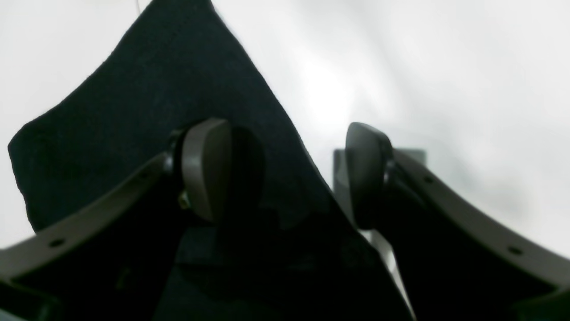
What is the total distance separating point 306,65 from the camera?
14.8 centimetres

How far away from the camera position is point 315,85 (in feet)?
0.488

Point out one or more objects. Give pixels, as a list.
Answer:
- black cloth (133,111)
